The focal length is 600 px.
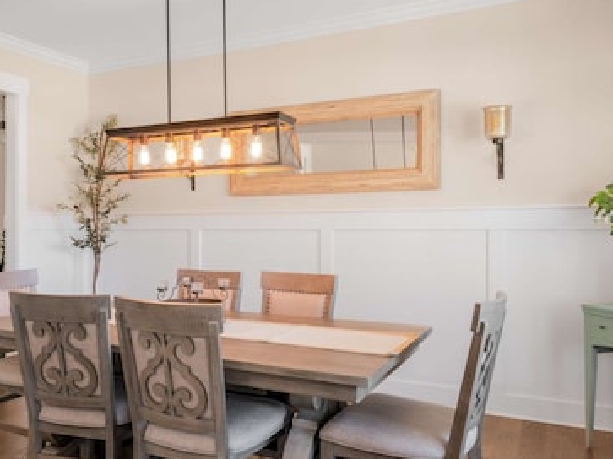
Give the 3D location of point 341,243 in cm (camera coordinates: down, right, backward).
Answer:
(10, 24, -425)

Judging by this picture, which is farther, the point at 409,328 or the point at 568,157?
the point at 568,157

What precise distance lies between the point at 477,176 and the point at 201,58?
2.33 metres

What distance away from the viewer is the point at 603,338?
11.0 ft

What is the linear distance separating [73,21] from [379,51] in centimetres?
218

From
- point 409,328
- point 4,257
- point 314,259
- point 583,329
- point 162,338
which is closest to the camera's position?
point 162,338

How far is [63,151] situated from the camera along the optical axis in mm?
4958

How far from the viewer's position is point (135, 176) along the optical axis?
116 inches

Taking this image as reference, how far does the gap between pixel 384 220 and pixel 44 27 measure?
284 centimetres

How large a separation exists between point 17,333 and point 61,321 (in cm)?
26

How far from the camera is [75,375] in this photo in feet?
7.42

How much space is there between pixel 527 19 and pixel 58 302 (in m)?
3.22

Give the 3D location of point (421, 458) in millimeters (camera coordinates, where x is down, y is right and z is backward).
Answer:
(775, 381, -2080)

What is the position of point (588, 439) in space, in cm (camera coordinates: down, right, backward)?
(113, 149, -339)

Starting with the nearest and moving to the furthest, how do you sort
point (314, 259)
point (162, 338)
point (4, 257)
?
point (162, 338) < point (314, 259) < point (4, 257)

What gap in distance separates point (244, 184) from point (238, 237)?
406 mm

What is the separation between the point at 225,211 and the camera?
15.3 ft

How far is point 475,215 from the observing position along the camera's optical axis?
392 cm

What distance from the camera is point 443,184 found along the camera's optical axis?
401 centimetres

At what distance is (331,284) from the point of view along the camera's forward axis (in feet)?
10.6

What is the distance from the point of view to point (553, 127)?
12.3 feet

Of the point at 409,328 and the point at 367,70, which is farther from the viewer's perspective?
the point at 367,70

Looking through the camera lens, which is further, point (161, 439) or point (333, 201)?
point (333, 201)
